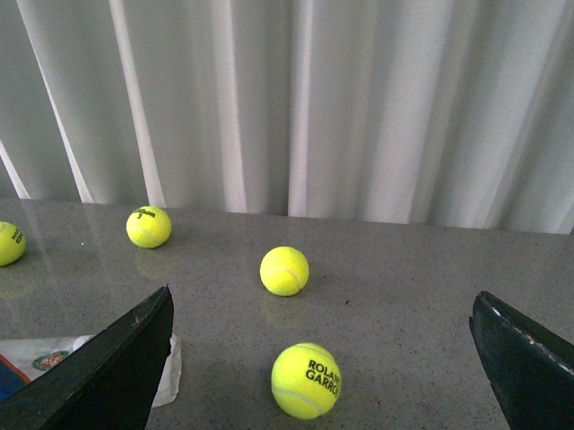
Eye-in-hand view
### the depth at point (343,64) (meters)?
0.566 meters

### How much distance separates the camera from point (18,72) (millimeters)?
614 millimeters

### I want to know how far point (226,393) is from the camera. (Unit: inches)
14.6 inches

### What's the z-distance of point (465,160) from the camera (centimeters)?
64.3 centimeters

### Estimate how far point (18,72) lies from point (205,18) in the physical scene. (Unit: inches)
13.8 inches

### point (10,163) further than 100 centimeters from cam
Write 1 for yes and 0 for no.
0

